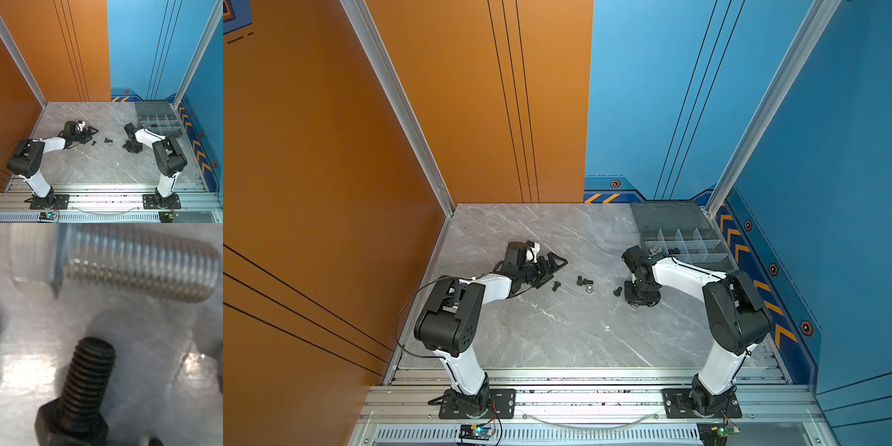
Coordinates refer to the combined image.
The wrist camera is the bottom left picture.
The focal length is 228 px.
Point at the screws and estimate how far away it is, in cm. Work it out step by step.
Location: (115, 247)
Opposite edges: (9, 225), (216, 284)
Size in the image = √((216 − 9)² + (284 − 225)²) = 215 px
Real size ≈ 4.9 cm
Depth = focal length × real size / size in the image = 228 × 4.9 / 215 = 5.2 cm
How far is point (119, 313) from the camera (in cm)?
7.5
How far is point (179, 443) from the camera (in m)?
0.095
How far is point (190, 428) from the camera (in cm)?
9.2
